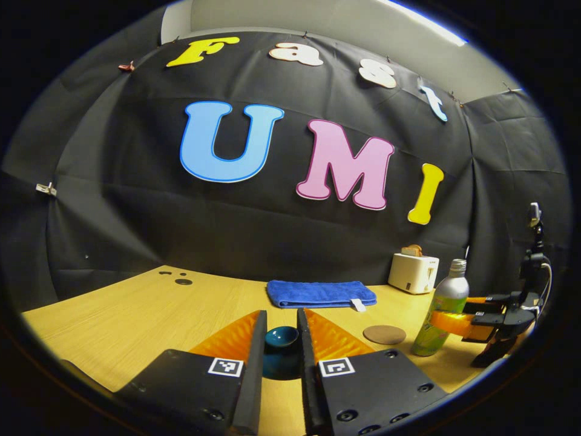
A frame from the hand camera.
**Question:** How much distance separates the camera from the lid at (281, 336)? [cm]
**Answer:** 10.6

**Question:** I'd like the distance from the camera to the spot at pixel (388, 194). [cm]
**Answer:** 72.5

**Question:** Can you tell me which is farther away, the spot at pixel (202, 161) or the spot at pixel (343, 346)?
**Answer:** spot at pixel (202, 161)

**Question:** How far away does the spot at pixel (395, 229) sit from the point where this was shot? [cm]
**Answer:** 74.4

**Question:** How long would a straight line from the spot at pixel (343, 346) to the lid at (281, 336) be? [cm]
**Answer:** 4.6

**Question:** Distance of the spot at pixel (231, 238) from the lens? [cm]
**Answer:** 63.6

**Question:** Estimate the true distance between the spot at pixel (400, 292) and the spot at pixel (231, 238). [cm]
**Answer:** 70.4

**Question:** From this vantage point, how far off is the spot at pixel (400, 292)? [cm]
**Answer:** 65.4

